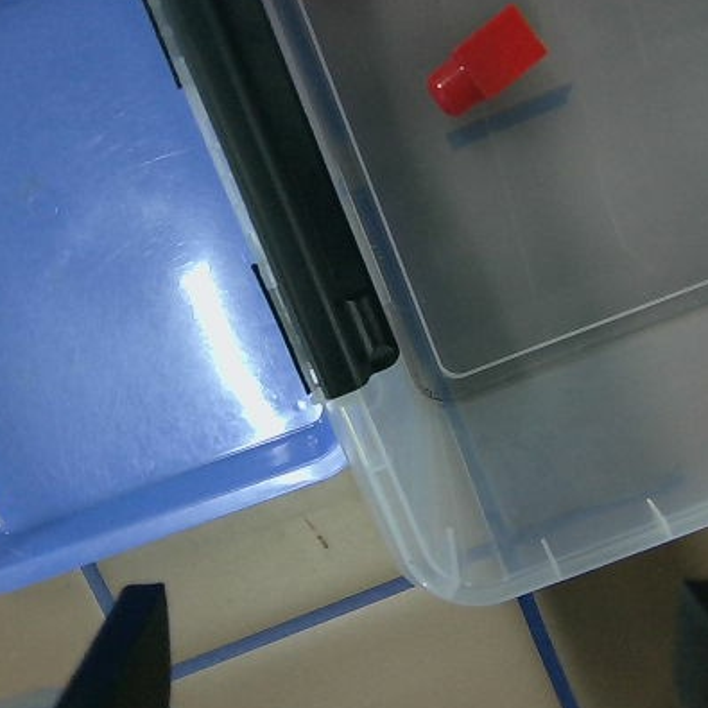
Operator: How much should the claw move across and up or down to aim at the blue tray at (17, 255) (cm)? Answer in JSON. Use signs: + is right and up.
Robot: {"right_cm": -20.7, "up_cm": 4.6}
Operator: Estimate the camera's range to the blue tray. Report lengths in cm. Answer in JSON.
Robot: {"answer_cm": 46.8}
